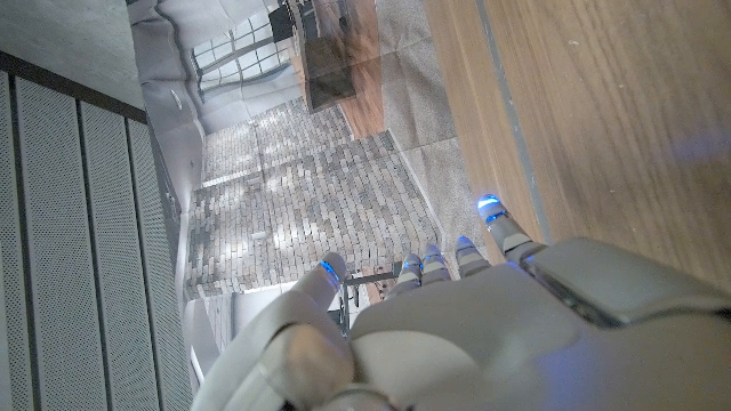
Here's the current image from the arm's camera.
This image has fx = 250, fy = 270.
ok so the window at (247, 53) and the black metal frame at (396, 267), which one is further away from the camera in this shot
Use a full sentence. Of the two, the window at (247, 53) and the black metal frame at (396, 267), the farther is the window.
